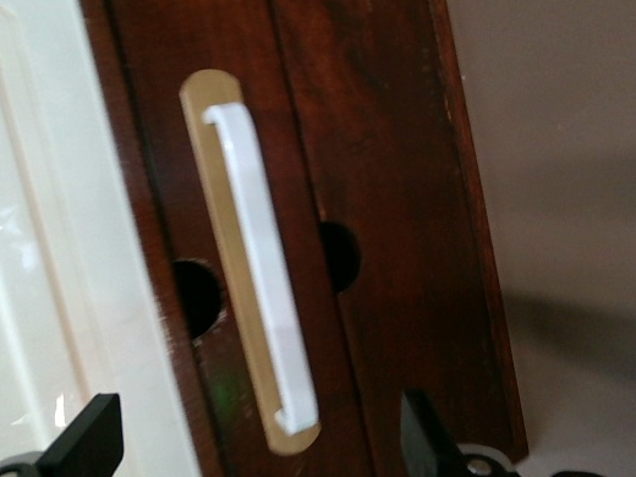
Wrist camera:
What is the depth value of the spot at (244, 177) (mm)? 211 mm
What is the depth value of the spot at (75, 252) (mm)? 216 mm
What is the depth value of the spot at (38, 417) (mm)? 216 mm
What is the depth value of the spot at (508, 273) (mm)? 295 mm
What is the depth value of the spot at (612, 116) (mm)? 211 mm
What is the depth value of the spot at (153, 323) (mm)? 231 mm
